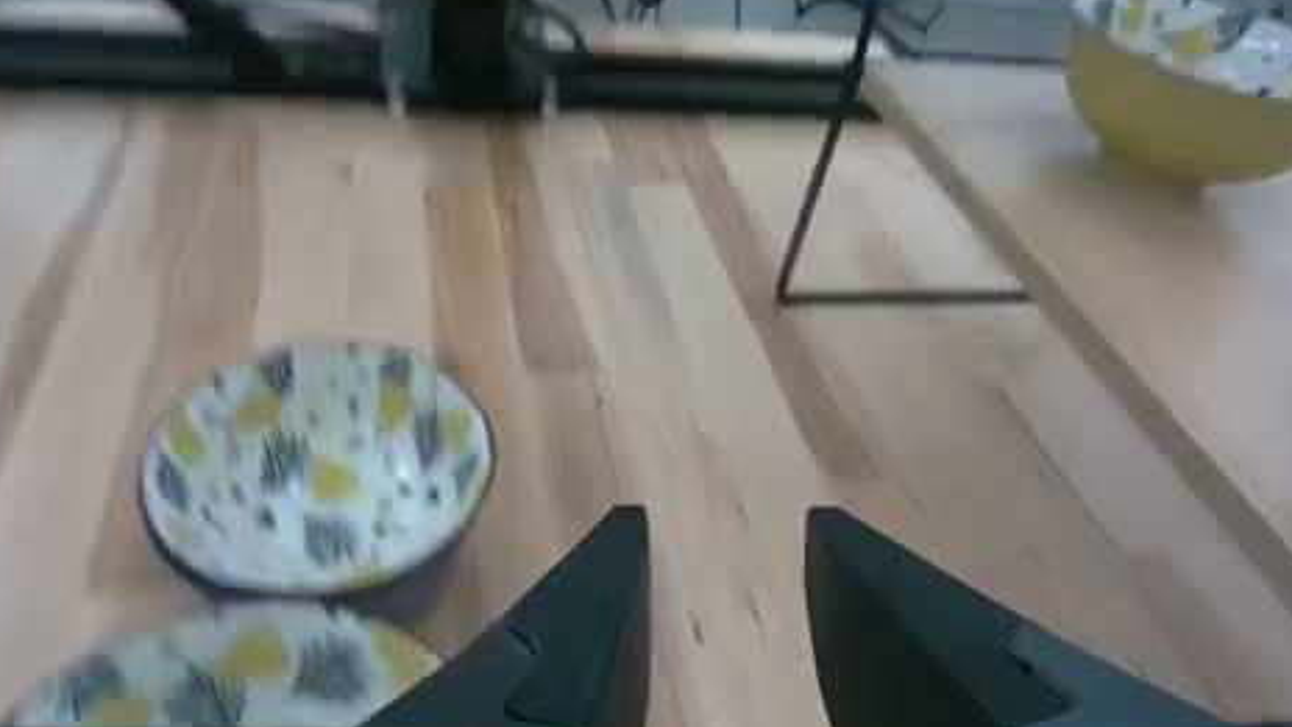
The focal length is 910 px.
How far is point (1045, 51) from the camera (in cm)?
349.7
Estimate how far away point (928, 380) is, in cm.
50.5
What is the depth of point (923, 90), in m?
0.426
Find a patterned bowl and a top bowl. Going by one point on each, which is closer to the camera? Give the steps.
Patterned bowl: pixel (318, 460), depth ~ 37.1 cm
Top bowl: pixel (1215, 96), depth ~ 32.5 cm
Depths: 32.5 < 37.1
Closer: top bowl
